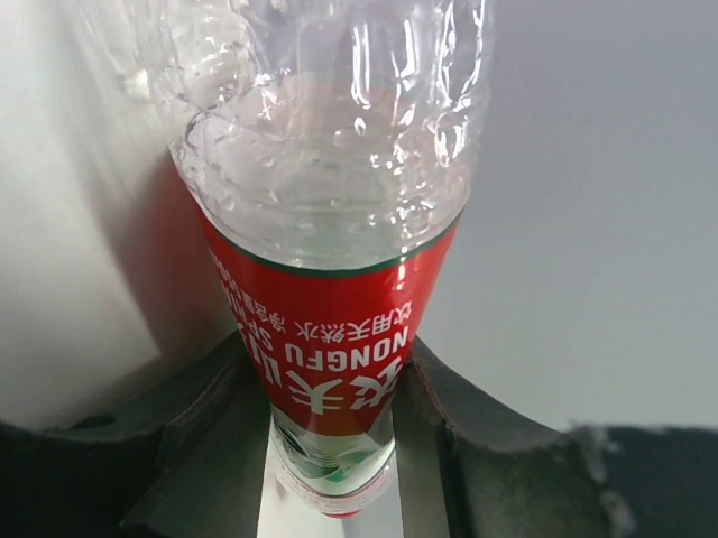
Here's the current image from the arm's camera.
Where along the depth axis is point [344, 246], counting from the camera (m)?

0.076 metres

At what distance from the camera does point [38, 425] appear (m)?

0.073 metres

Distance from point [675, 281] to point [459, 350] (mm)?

99 millimetres

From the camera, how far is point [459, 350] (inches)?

9.6 inches

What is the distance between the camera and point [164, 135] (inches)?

3.5 inches

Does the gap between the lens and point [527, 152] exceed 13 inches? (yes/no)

no

